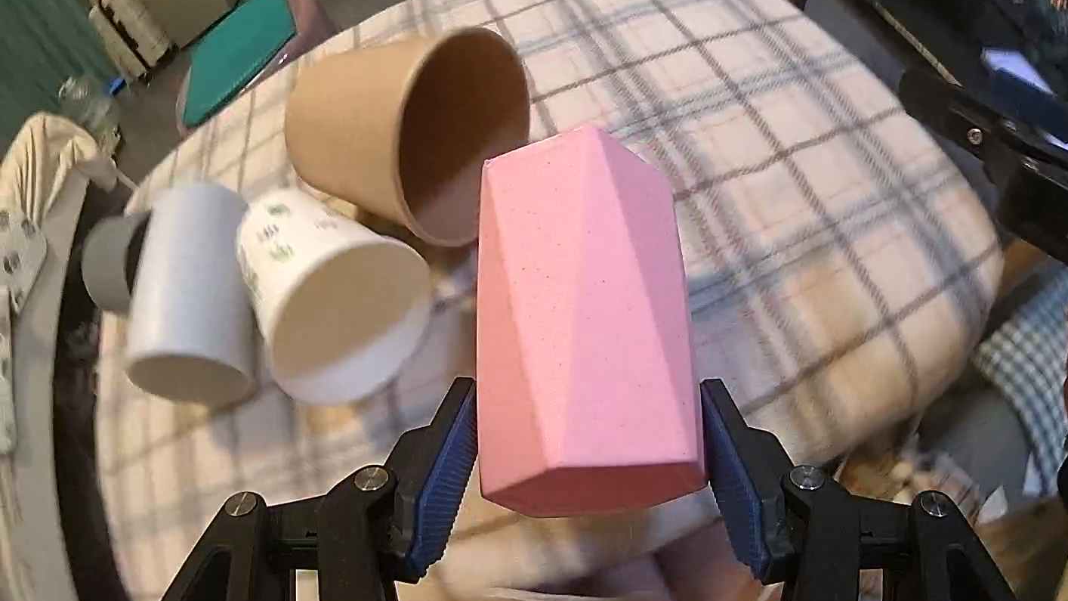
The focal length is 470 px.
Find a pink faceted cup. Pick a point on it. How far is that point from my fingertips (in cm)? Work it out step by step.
Where the fingertips would meet: at (586, 392), depth ≈ 13.1 cm
Pink faceted cup: at (581, 328), depth ≈ 9.4 cm
Forward = object depth - fingertip depth = 9.4 - 13.1 = -3.7 cm
Right of the fingertips ≈ -0.1 cm
Down from the fingertips ≈ -2.3 cm
Distance = √(forward² + right² + down²) = √((-3.7)² + (-0.1)² + (-2.3)²) = 4.4 cm
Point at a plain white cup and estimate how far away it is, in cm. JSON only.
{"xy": [189, 298], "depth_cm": 14.7}
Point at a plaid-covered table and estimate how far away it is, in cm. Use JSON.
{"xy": [793, 177], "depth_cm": 19.8}
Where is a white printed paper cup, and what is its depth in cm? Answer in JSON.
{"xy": [332, 290], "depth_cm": 14.1}
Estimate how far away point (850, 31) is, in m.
0.98
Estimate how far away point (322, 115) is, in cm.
15.6
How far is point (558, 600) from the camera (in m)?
0.14
